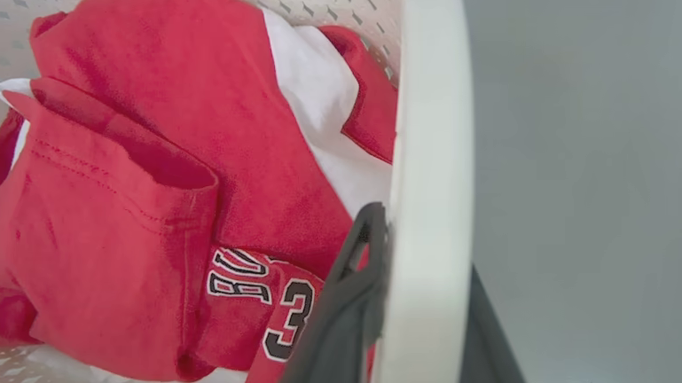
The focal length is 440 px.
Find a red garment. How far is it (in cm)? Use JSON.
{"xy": [160, 228], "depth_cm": 14.4}
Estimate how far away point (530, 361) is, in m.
0.36
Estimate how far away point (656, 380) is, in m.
0.33
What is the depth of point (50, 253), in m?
0.16
